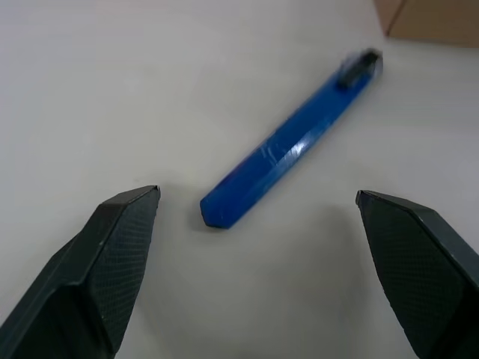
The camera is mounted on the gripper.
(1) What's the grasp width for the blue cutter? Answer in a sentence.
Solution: Measured across, the blue cutter comes to 1.4 cm.
